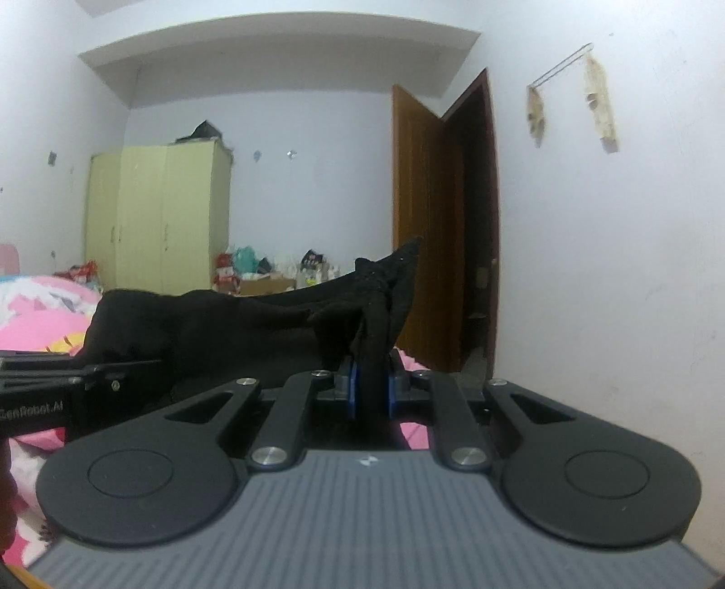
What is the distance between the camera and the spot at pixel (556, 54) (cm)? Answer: 100 centimetres
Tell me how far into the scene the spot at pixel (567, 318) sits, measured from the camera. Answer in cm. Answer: 115 centimetres
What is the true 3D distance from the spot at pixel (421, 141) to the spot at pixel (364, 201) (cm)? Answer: 62 centimetres
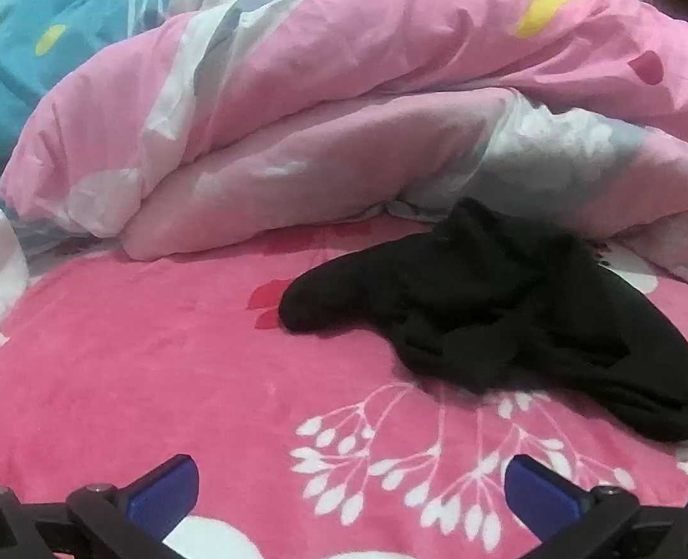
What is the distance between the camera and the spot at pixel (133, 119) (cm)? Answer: 40 centimetres
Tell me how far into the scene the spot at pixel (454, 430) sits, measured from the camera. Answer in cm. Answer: 28 centimetres
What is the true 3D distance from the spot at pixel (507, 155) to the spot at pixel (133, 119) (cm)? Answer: 35 centimetres
